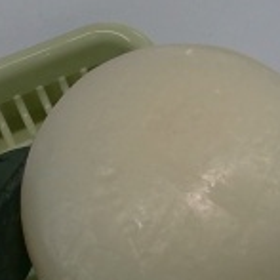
<question>Depth of the pale green slotted tray at pixel (19, 101) from the viewer?</question>
<answer>Roughly 0.148 metres.</answer>
<question>Report the depth value at the cream ball at pixel (189, 206).</question>
<answer>The camera is 0.066 metres from the cream ball at pixel (189, 206).</answer>
<question>What's the distance from my viewpoint to the spot at (183, 103)?</question>
<answer>0.074 metres.</answer>
<question>how far the cream ball at pixel (189, 206) from the pale green slotted tray at pixel (19, 101)</question>
<answer>I get 0.099 metres.</answer>
